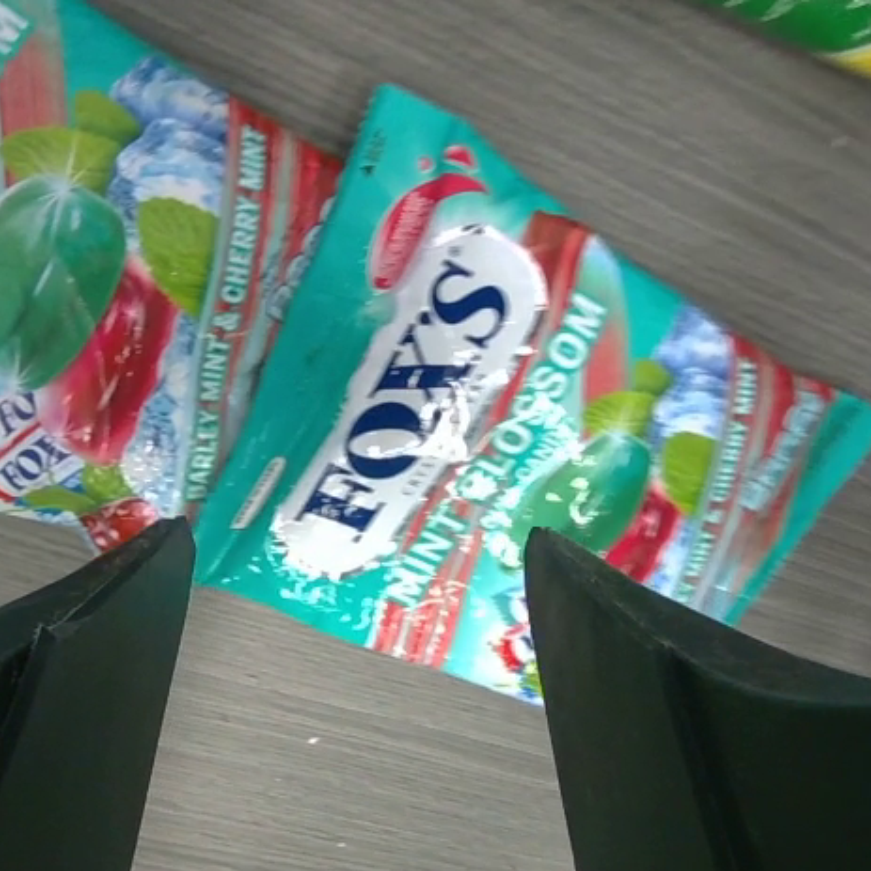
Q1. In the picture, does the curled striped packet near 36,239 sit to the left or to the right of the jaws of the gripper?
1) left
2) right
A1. 1

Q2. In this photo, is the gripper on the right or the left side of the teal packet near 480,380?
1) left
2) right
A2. 1

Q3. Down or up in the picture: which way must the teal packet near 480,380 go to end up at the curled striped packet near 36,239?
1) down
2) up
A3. 2

